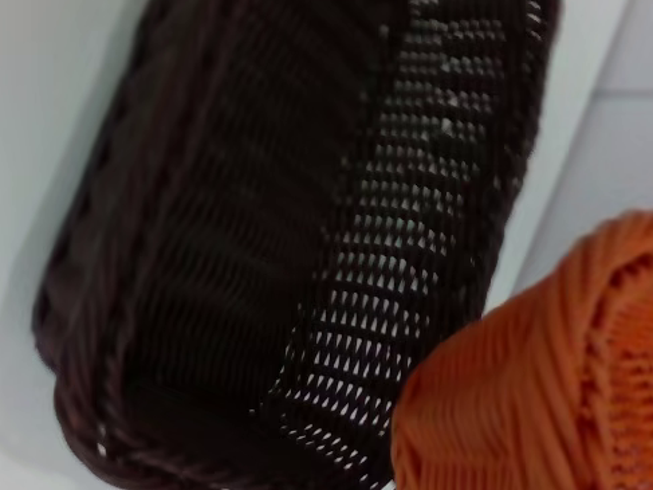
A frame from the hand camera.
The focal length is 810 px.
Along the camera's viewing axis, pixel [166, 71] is 26 cm out.
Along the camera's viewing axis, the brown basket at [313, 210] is 43 cm out.
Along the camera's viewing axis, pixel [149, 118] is 26 cm out.
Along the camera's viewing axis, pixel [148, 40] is 32 cm out.
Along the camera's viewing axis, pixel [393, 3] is 44 cm out.
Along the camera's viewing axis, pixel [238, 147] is 38 cm out.
